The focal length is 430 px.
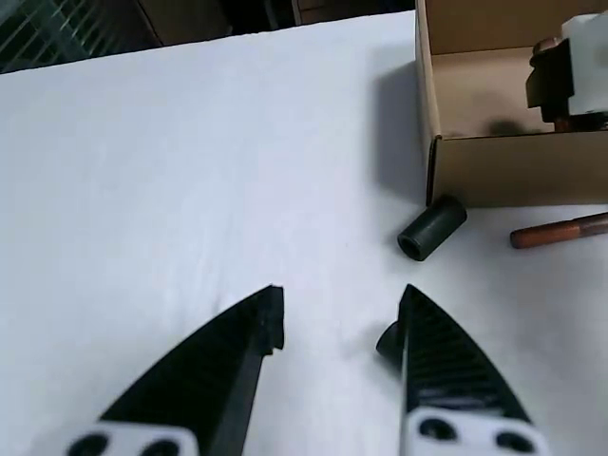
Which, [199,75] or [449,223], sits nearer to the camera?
[449,223]

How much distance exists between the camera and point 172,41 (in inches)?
37.50

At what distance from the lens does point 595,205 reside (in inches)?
8.68

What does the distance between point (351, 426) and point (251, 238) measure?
11.5cm

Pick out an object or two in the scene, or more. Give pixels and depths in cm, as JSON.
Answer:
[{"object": "black sleeve", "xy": [432, 229], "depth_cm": 21.0}, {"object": "copper bolt", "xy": [560, 231], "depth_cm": 20.3}]

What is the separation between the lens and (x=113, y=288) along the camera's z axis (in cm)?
24.3

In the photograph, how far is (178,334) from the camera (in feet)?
0.712

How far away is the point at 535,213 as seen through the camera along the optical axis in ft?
0.734

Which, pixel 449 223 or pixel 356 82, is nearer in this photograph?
pixel 449 223

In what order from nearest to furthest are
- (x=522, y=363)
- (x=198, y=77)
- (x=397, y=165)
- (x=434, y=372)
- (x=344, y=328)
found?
(x=434, y=372)
(x=522, y=363)
(x=344, y=328)
(x=397, y=165)
(x=198, y=77)

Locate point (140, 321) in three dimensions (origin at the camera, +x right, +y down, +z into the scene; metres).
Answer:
(-0.086, 0.049, 0.226)

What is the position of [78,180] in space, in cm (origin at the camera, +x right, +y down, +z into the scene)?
(-16.2, -3.4, 30.9)

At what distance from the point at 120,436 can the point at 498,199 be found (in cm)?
21.0

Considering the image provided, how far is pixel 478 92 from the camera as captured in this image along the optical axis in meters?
0.281

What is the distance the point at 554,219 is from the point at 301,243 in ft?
0.429

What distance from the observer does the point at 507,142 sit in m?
0.199

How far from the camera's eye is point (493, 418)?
79 millimetres

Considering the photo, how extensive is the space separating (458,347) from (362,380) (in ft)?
0.307
